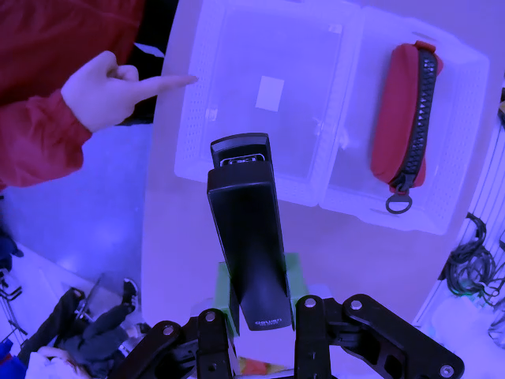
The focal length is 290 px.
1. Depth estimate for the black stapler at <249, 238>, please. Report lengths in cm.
around 11.8 cm
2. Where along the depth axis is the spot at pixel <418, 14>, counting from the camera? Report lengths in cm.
around 34.6 cm
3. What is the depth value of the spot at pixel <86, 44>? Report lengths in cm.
around 35.0 cm
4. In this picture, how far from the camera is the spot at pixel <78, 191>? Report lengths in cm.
around 156.4 cm
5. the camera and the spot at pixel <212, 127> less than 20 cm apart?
no
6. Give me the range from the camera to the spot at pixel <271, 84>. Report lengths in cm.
around 42.1 cm
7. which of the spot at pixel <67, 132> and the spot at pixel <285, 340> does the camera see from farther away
the spot at pixel <285, 340>
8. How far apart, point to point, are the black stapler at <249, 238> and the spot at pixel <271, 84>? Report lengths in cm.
around 35.7 cm
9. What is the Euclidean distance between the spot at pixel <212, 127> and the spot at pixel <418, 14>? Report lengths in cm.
around 39.8 cm
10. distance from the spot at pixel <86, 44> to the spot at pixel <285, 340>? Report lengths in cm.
around 67.7 cm
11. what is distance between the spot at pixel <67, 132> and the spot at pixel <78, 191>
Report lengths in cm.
around 159.9 cm
